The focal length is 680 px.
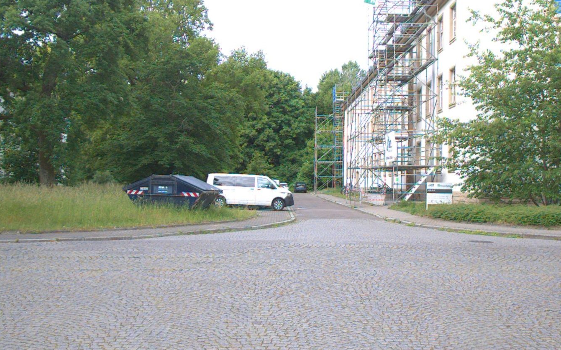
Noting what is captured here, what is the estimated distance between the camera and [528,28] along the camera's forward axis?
89.2ft

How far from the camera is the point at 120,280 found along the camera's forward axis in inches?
410

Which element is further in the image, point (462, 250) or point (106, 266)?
point (462, 250)

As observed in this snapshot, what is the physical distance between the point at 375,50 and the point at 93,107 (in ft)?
66.1

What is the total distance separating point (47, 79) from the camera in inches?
1547

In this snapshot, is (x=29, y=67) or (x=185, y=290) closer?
(x=185, y=290)

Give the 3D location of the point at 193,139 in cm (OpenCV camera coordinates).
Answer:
(-716, -279, 5605)

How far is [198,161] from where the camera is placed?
59403 mm

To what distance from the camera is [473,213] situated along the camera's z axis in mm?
25960

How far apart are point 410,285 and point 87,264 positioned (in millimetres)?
5990

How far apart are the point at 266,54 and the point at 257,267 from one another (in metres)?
57.8

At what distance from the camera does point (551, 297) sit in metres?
9.15

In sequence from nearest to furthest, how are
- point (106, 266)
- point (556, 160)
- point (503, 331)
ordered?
point (503, 331)
point (106, 266)
point (556, 160)

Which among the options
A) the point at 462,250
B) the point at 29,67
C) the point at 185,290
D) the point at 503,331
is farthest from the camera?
the point at 29,67

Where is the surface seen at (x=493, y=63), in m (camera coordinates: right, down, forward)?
(9.36, -4.68, 29.50)

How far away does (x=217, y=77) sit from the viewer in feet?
213

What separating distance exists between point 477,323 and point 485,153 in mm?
21594

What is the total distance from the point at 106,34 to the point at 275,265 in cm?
3069

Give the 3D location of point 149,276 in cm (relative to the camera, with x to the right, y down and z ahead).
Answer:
(-210, 155, 1082)

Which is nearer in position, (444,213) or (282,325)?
(282,325)

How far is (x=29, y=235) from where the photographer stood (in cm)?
1977

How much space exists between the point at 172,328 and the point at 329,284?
11.1 feet

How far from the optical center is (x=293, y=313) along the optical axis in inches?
310
